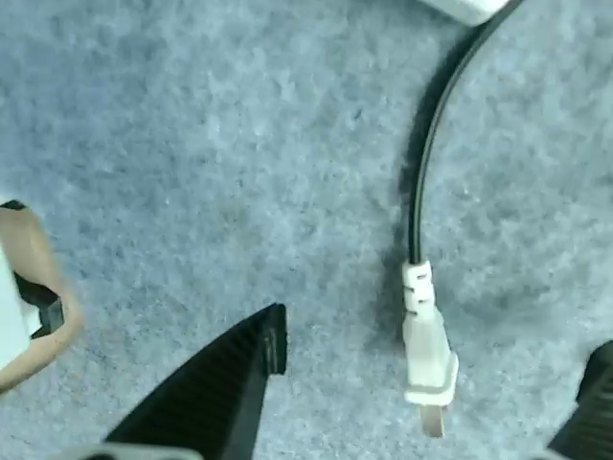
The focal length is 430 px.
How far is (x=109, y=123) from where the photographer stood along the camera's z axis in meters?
0.131

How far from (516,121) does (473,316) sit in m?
0.061

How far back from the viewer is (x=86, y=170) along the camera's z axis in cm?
13.8

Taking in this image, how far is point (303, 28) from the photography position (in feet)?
0.374

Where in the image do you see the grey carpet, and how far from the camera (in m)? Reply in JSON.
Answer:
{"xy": [192, 144], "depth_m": 0.130}

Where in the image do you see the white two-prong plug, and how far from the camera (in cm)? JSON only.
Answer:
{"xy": [428, 354], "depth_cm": 13.3}

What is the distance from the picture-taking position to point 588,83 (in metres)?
0.109

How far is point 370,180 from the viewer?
0.127 m

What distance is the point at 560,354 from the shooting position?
5.44 inches

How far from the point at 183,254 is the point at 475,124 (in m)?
0.099

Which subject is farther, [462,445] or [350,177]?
[462,445]

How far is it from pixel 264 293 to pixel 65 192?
7.4 cm

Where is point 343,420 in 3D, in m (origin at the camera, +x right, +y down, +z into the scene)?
(0.010, 0.071, 0.163)

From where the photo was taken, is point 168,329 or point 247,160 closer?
point 247,160

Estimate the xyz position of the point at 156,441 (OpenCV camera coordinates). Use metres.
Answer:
(-0.029, 0.037, 0.077)

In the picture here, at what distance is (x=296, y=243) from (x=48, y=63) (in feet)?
0.297

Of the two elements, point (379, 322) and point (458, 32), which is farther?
point (379, 322)

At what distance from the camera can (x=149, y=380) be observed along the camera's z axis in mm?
172

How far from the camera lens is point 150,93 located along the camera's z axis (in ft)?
0.412
